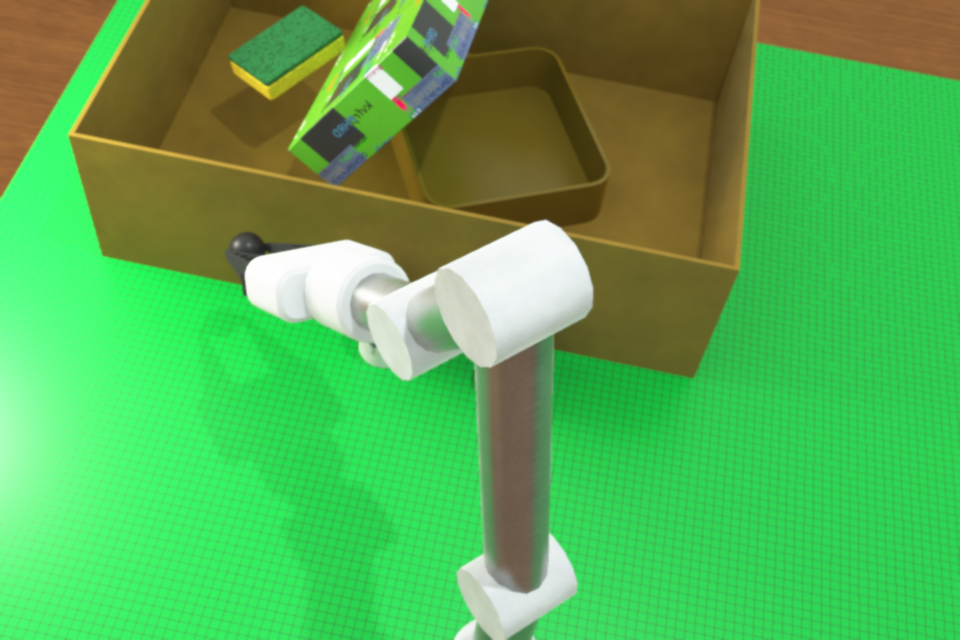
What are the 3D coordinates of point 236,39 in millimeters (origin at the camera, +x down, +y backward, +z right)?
(-329, -1363, -285)

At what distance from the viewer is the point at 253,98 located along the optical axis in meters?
1.31

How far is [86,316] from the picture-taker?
112.1 centimetres

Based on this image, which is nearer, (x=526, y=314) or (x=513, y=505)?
(x=526, y=314)

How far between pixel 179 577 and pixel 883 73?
1.02m

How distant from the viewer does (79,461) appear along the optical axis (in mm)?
1030

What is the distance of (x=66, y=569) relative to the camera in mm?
970

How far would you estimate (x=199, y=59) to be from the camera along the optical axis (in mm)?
1322

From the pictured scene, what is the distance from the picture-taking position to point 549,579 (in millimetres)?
778

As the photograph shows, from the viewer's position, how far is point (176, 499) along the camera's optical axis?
40.00 inches

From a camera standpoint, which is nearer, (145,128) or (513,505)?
(513,505)

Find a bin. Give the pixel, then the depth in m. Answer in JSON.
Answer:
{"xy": [507, 143], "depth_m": 1.296}

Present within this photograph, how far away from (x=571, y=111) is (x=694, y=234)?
0.19 m

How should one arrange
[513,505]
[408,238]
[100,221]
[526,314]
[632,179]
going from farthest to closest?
1. [632,179]
2. [100,221]
3. [408,238]
4. [513,505]
5. [526,314]

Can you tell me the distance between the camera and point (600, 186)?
120.0 cm

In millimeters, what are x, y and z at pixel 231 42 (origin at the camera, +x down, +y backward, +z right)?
(-324, -1359, -290)

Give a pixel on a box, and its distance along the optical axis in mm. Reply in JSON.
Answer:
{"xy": [385, 80], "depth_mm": 1014}

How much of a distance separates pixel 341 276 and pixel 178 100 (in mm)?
552

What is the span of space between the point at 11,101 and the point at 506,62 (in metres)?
1.31
